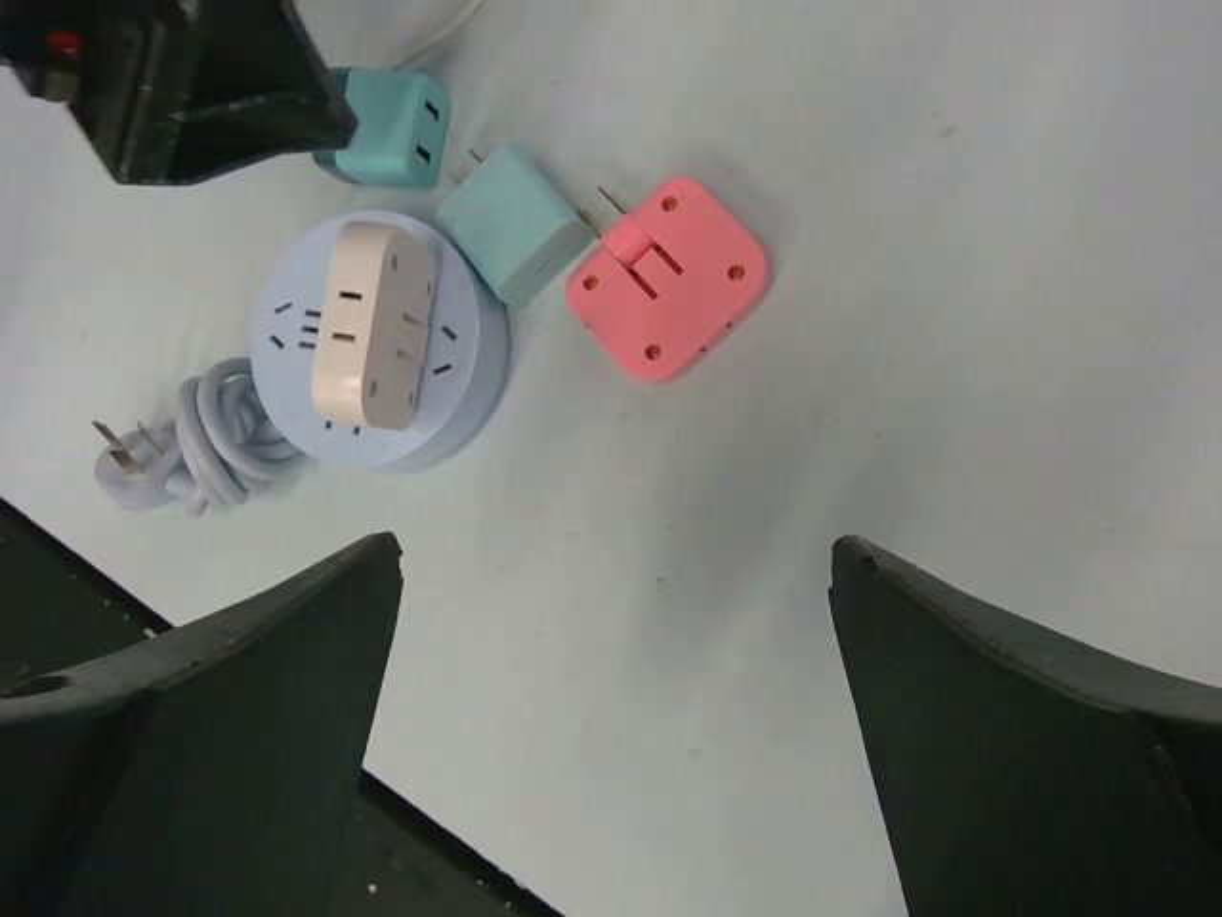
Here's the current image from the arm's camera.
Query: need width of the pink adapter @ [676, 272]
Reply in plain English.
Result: Width-wise, the pink adapter @ [676, 272] comes in at 6.3cm.
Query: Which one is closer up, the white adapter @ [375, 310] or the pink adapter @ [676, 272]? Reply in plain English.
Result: The nearer to the camera, of the white adapter @ [375, 310] and the pink adapter @ [676, 272], is the white adapter.
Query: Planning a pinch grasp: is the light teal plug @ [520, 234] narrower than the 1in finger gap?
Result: no
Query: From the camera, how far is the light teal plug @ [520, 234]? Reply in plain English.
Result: The camera sees the light teal plug @ [520, 234] at a depth of 27.1cm.
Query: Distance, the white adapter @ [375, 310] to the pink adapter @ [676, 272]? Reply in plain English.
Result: The distance of the white adapter @ [375, 310] from the pink adapter @ [676, 272] is about 10.5cm.
